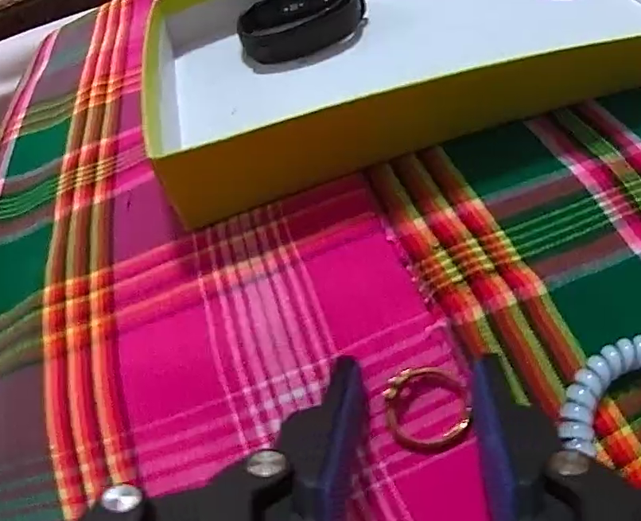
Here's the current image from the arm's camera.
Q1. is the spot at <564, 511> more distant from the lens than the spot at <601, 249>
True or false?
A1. False.

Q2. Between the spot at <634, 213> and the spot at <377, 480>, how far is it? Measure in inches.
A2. 4.8 in.

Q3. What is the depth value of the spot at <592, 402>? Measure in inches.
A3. 4.1 in.

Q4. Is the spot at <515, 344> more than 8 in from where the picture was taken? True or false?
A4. False.

